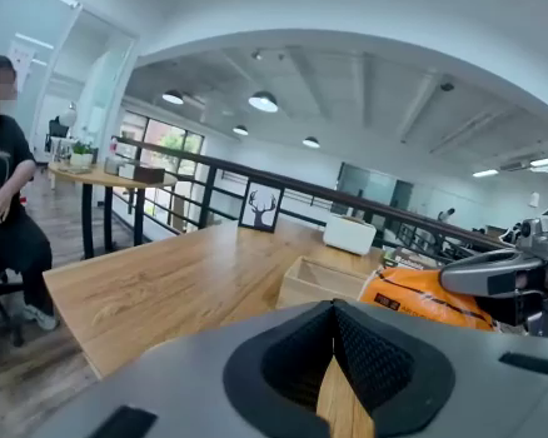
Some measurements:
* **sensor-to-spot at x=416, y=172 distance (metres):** 4.7
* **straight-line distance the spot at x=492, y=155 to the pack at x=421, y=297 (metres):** 6.6
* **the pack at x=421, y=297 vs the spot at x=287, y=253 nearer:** pack at x=421, y=297
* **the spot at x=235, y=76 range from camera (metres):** 4.5
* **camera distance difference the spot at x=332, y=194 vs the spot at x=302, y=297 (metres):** 0.9
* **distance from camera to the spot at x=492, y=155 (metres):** 2.9
